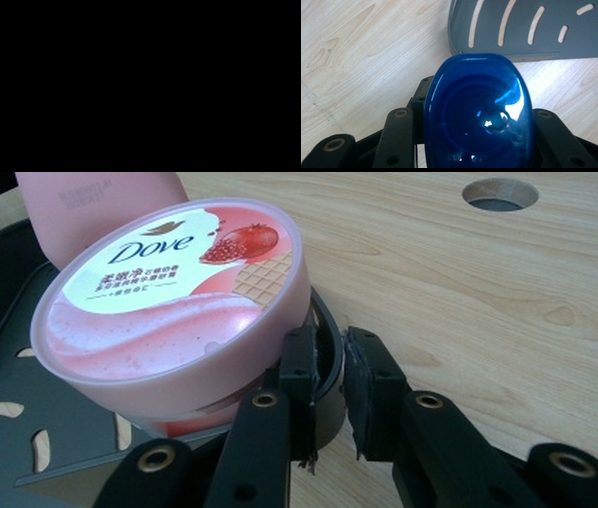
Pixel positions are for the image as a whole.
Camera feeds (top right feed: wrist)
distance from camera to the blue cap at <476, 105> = 6.9 cm
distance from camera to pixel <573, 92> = 20.3 cm
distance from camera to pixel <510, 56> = 20.0 cm
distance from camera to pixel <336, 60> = 21.5 cm
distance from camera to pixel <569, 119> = 20.2 cm
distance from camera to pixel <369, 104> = 21.2 cm
